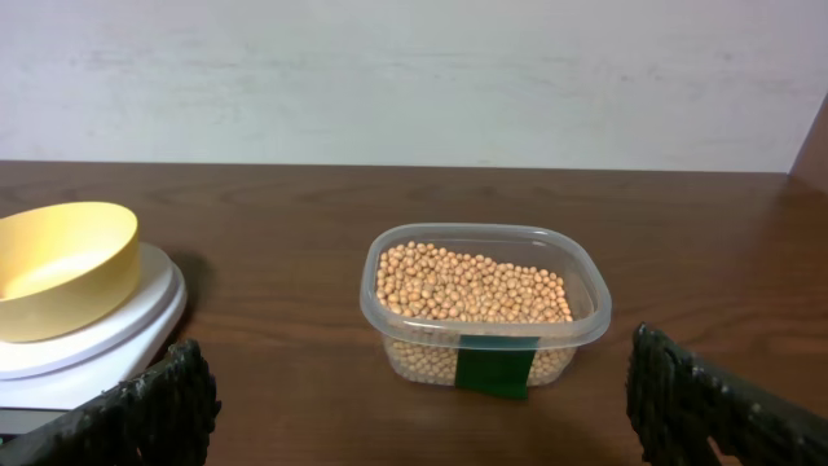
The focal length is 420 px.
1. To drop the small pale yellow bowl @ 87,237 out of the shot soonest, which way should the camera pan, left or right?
right
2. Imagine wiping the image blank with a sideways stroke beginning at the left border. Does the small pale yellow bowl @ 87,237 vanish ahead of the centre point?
yes
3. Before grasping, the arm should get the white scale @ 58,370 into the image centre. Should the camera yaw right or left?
left
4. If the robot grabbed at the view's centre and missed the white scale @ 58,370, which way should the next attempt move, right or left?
left
